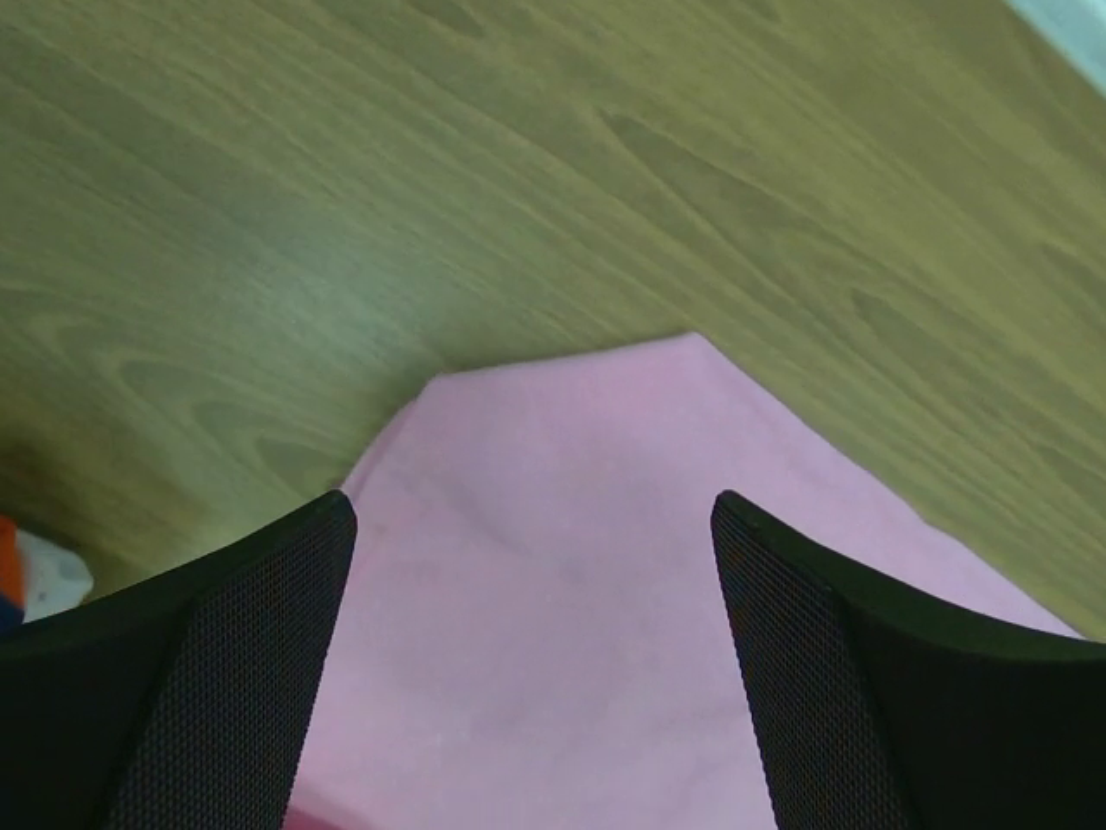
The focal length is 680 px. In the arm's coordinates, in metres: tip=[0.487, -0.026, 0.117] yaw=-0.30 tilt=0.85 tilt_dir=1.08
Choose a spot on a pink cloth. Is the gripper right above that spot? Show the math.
Pink cloth: pixel (531, 675)
Spot straight below the gripper: (484, 462)
Gap right in the image ~ 0.017 m
Gap up in the image ~ -0.081 m
Image right, in the arm's axes = (cos(yaw), sin(yaw)) = (cos(-0.30), sin(-0.30)) = (0.955, -0.296)
Image up, in the arm's axes = (-sin(yaw), cos(yaw)) = (0.296, 0.955)
Move = gap right * image right + gap up * image up = 0.017 * (0.955, -0.296) + (-0.081) * (0.296, 0.955) = (-0.008, -0.082) m
Target = tip + move = (0.487, -0.026) + (-0.008, -0.082) = (0.479, -0.108) m
Length of the move = sqrt((-0.008)**2 + (-0.082)**2) = 0.082 m
Lined up (within 0.02 m)? 0.082 >= 0.02, so no
